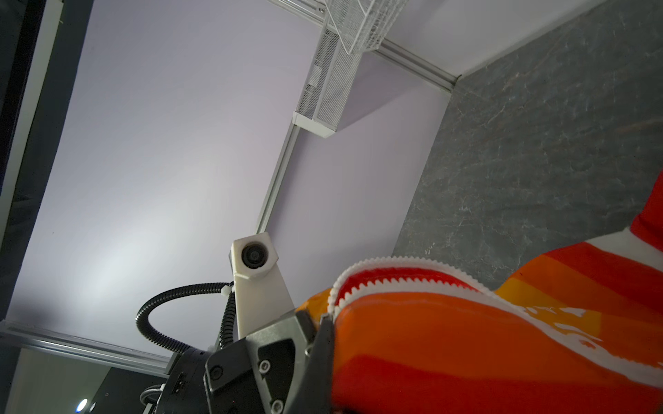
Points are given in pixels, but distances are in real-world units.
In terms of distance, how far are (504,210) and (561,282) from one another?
14.9 centimetres

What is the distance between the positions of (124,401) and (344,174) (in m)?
0.937

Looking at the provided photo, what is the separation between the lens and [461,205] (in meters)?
0.473

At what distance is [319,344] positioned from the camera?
0.253ft

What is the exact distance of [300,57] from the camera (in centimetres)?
64.8

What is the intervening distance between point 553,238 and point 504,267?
7.2 cm

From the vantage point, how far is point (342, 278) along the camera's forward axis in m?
0.116

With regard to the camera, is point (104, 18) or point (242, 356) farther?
point (104, 18)

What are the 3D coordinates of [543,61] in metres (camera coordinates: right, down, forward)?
(0.357, -0.222, 0.398)

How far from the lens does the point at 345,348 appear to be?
0.273 ft

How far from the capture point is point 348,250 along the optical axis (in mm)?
723

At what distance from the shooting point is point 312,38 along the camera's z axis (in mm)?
648

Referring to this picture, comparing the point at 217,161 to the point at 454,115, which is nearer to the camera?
the point at 454,115

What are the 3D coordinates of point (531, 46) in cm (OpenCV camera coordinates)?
(36.7, -27.0, 43.4)

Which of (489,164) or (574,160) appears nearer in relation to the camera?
(574,160)

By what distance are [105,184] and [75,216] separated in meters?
0.110

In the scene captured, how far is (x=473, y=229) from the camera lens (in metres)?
0.422
